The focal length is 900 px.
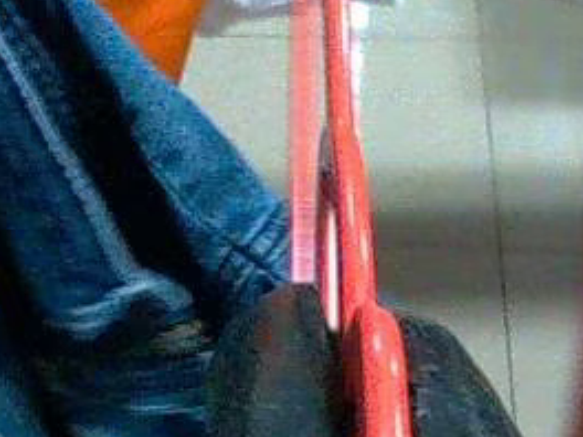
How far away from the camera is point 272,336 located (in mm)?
82

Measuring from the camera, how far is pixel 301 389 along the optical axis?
0.07 metres

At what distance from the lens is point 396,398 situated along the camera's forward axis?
70 millimetres

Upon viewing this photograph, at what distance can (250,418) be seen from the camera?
0.07 meters
